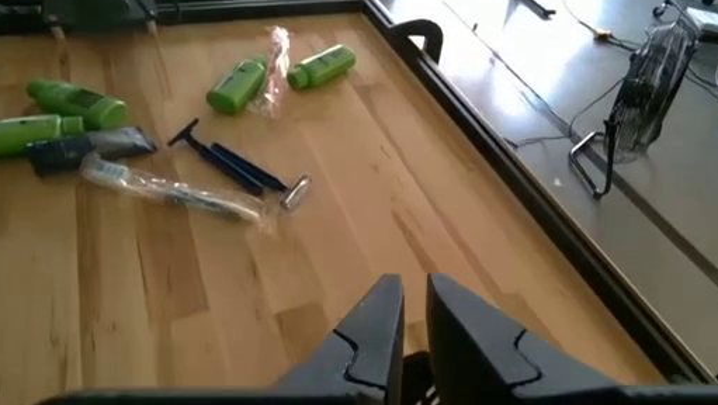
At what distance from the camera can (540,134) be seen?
203.8 cm

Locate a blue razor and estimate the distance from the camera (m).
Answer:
(243, 168), 0.448 m

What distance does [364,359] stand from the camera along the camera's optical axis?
0.211ft

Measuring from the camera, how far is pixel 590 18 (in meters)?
3.00

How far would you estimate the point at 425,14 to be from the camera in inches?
108.13

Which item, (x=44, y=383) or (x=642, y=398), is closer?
(x=642, y=398)

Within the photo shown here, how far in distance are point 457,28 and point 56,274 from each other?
2.70 meters

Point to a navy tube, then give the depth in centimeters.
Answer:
(89, 148), 42.7 centimeters

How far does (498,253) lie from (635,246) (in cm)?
150.3

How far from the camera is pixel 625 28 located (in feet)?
9.68

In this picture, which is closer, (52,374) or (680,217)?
(52,374)

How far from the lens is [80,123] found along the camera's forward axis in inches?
17.51

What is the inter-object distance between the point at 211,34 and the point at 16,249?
37.9cm

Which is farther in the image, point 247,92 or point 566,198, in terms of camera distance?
point 566,198

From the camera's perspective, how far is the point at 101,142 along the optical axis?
43.7cm

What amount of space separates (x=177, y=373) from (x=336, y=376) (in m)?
0.30

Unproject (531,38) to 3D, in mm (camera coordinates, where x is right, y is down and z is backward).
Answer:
(1050, -992, -2715)

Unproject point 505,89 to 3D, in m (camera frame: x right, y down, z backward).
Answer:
(0.741, -0.572, -2.273)

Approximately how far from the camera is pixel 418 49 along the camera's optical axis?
24.91 inches
